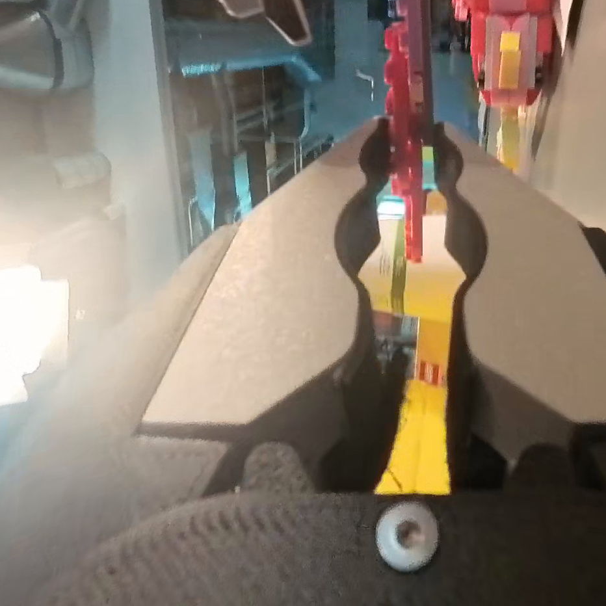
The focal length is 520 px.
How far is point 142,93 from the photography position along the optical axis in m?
3.148

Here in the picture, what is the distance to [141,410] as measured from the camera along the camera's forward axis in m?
0.076

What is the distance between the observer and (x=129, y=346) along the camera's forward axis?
0.083m

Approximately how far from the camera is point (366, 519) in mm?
58

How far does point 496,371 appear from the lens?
0.229 feet

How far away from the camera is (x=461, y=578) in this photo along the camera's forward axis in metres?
0.053

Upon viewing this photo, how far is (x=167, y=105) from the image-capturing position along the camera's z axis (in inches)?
125.75

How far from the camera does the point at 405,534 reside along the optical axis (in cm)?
5.8

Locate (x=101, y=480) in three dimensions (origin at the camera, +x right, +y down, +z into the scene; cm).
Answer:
(-2.1, 1.8, 7.0)

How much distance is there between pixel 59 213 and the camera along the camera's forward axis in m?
3.190
